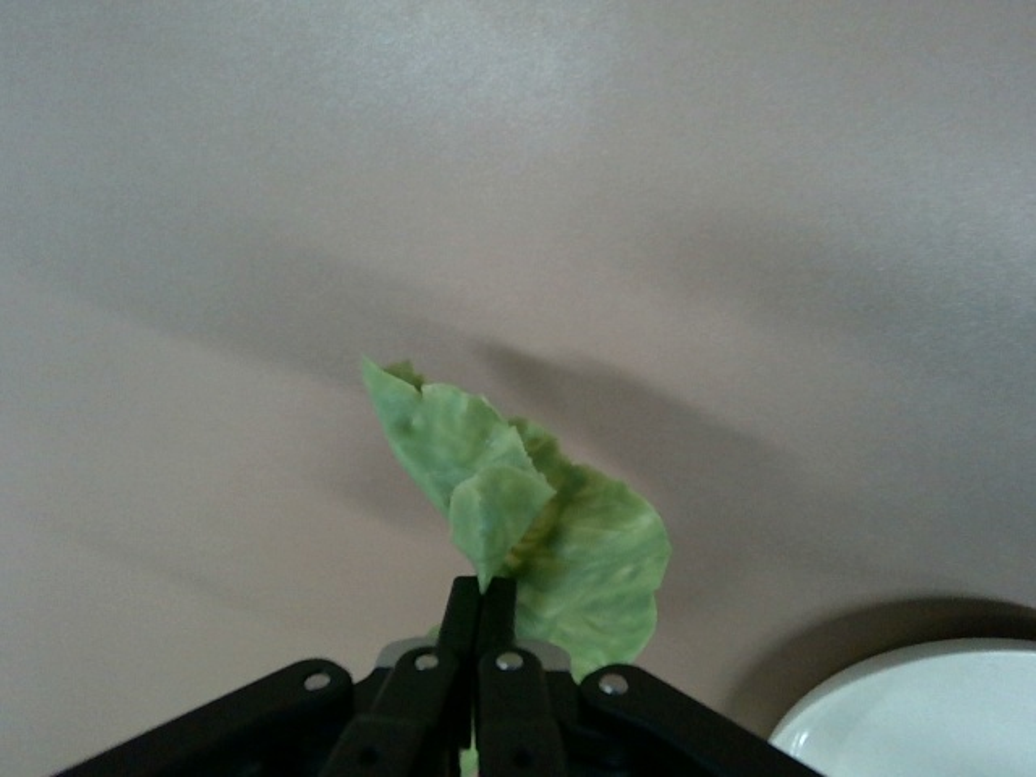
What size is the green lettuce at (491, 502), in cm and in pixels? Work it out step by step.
Real size ≈ 9.4 cm
Edges: (381, 423), (654, 620)
Apparent size = sqrt((654 - 381)^2 + (620 - 423)^2) = 337 px
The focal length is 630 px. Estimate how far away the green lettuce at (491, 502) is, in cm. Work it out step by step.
Distance = focal length * real size / apparent size = 630 * 9.4 / 337 = 17.6 cm
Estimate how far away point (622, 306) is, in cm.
25.2
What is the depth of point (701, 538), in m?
0.283
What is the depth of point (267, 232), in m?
0.269
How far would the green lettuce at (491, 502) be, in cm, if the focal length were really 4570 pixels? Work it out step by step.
Distance = focal length * real size / apparent size = 4570 * 9.4 / 337 = 127.5 cm
